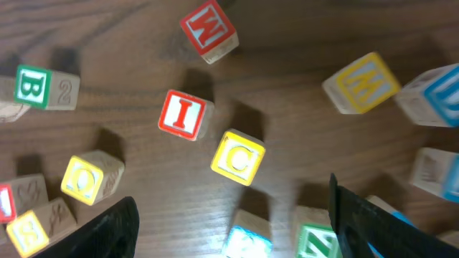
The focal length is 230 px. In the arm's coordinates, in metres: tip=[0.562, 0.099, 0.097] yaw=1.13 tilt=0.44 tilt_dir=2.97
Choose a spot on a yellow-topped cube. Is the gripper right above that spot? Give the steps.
Yellow-topped cube: at (239, 154)
Where the gripper would land: (239, 177)
Gap right in the image: about 0.000 m
Gap up in the image: about 0.017 m
Image right, in the arm's axes = (cos(yaw), sin(yaw)) = (cos(1.13), sin(1.13)) = (0.427, 0.904)
Image up, in the arm's axes = (-sin(yaw), cos(yaw)) = (-0.904, 0.427)
Move = gap right * image right + gap up * image up = 0.000 * (0.427, 0.904) + 0.017 * (-0.904, 0.427) = (-0.015, 0.007) m
New position = tip + move = (0.562, 0.099) + (-0.015, 0.007) = (0.547, 0.106) m
Distance to move = sqrt((-0.015)^2 + 0.007^2) = 0.017 m
Lined up (within 0.02 m)? 0.017 < 0.02, so yes
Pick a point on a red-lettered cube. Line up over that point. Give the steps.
Red-lettered cube: at (206, 25)
Where the gripper would land: (239, 177)
Gap right in the image: about -0.024 m
Gap up in the image: about 0.106 m
Image right, in the arm's axes = (cos(yaw), sin(yaw)) = (cos(1.13), sin(1.13)) = (0.427, 0.904)
Image up, in the arm's axes = (-sin(yaw), cos(yaw)) = (-0.904, 0.427)
Move = gap right * image right + gap up * image up = -0.024 * (0.427, 0.904) + 0.106 * (-0.904, 0.427) = (-0.106, 0.024) m
New position = tip + move = (0.562, 0.099) + (-0.106, 0.024) = (0.456, 0.123) m
Distance to move = sqrt((-0.106)^2 + 0.024^2) = 0.109 m
Lined up to begin with (within 0.02 m)? 0.109 >= 0.02, so no
